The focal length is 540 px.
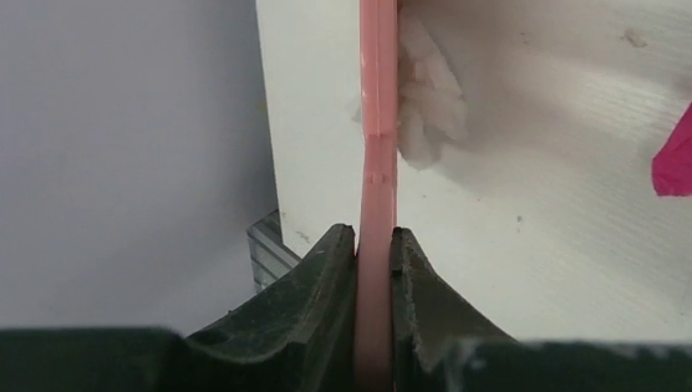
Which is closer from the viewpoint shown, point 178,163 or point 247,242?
point 178,163

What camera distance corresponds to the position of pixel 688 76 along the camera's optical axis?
16.3cm

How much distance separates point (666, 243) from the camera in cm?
19.3

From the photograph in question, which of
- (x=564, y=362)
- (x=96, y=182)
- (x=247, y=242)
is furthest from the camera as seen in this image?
(x=247, y=242)

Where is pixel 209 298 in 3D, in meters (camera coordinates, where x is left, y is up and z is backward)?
(0.120, -0.091, -0.498)

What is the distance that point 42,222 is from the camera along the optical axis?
364mm

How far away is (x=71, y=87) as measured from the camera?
333 millimetres

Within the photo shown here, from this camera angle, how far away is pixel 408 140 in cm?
26.1

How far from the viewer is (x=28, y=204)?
352mm

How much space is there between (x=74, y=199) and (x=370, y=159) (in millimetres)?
292

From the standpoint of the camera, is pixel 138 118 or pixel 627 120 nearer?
pixel 627 120

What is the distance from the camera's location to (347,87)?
0.995 feet

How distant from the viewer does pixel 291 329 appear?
3.15 inches

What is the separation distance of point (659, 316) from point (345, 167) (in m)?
0.193

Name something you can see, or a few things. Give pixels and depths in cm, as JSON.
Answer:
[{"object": "white paper wad", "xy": [428, 113], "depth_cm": 25.1}, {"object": "thin pink brush", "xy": [378, 95], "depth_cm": 14.3}]

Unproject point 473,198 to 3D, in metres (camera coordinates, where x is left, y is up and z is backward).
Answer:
(-0.064, -0.001, -0.262)

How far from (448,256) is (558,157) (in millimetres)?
101

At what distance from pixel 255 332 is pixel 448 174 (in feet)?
0.671
